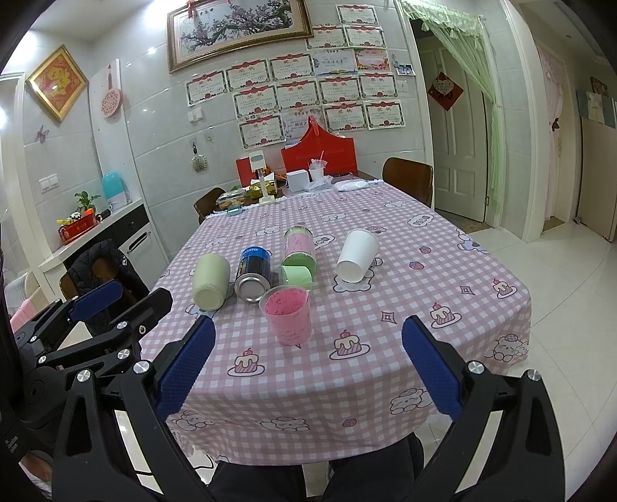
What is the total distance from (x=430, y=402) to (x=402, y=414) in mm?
47

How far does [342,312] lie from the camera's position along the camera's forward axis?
366 millimetres

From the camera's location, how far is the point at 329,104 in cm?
129.9

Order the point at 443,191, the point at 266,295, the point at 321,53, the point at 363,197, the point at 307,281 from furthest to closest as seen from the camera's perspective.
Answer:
1. the point at 443,191
2. the point at 321,53
3. the point at 363,197
4. the point at 307,281
5. the point at 266,295

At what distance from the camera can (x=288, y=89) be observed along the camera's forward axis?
1227 millimetres

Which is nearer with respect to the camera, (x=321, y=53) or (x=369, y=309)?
(x=369, y=309)

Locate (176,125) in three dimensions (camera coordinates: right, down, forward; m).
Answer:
(-0.867, -0.828, 1.233)

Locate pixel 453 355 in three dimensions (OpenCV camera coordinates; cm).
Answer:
(5.5, 4.0, 7.2)

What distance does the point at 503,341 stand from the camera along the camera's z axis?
265 mm

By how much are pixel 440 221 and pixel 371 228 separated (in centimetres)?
19.8

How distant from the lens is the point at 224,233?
0.78 m

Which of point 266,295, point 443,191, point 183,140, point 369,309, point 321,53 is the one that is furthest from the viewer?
point 443,191

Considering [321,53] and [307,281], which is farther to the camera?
[321,53]

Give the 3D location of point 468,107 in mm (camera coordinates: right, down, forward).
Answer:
(1518, -1355, 1564)

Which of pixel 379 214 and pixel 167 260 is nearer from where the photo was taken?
pixel 379 214

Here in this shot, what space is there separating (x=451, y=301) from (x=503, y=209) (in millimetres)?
2239

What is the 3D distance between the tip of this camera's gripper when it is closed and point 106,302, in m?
0.17

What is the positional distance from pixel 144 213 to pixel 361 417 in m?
1.76

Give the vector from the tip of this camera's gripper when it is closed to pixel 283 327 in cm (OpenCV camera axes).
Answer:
(-3.3, 6.2, 16.8)

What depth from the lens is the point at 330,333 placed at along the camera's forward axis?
1.078ft

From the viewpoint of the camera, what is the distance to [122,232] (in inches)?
45.24

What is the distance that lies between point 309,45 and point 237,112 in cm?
64.7

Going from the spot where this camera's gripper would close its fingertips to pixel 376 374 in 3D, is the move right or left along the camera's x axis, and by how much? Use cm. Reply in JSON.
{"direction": "right", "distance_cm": 8.2}

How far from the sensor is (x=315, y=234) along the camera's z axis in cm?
64.1

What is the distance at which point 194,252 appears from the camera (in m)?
0.69

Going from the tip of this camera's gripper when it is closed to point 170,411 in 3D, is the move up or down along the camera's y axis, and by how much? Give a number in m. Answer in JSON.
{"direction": "down", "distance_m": 0.019}

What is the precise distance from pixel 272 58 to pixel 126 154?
1.20 meters
